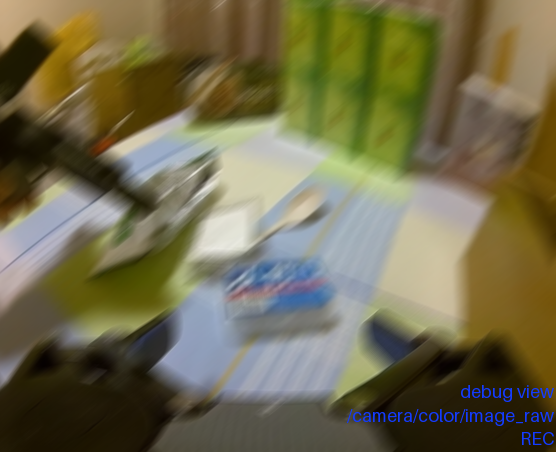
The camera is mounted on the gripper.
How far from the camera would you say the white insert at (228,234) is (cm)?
Looks like 26.3 cm.
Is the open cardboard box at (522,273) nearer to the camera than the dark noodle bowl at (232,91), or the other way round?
The open cardboard box, it seems.
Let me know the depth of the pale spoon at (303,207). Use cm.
34.1 cm, roughly.
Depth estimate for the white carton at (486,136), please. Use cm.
Depth: 37.5 cm.
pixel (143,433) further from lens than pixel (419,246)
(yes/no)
No
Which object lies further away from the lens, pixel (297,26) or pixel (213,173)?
My answer is pixel (297,26).
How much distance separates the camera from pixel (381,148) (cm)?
Close to 44.2 cm.
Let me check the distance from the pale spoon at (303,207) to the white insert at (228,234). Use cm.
About 11.1 cm, straight-line.
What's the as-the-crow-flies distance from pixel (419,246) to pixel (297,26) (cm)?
Roughly 38.9 cm in a straight line.
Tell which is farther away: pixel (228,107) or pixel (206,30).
It's pixel (206,30).
